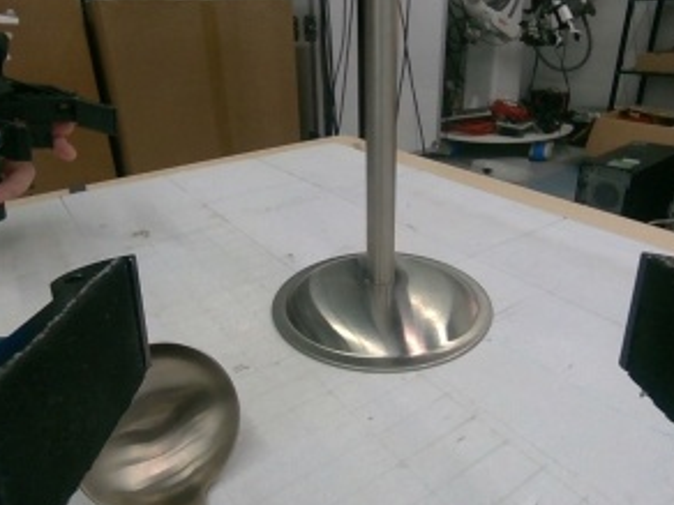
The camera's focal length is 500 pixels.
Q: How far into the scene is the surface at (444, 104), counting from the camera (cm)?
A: 301.6 centimetres
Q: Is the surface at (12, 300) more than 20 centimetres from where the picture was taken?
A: Yes
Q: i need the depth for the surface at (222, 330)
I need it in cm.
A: 32.3 centimetres
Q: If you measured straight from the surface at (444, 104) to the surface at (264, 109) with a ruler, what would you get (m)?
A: 1.300 metres
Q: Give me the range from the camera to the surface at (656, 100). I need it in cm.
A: 293.7 centimetres
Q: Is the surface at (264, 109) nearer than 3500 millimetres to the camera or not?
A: Yes
